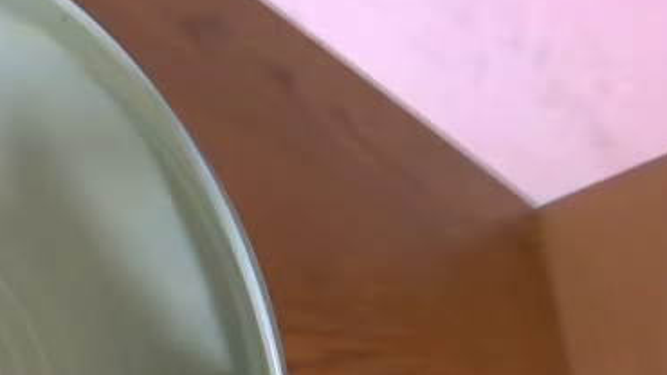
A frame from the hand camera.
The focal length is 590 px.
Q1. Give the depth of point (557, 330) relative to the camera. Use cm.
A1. Approx. 72.5 cm.

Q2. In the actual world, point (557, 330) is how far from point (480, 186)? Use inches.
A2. Approx. 7.8 in.

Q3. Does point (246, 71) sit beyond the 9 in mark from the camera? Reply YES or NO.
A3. YES.

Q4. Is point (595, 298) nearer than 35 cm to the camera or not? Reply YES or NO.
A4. NO.

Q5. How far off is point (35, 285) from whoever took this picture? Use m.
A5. Approx. 0.118 m.

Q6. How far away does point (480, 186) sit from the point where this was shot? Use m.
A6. Approx. 0.732 m.

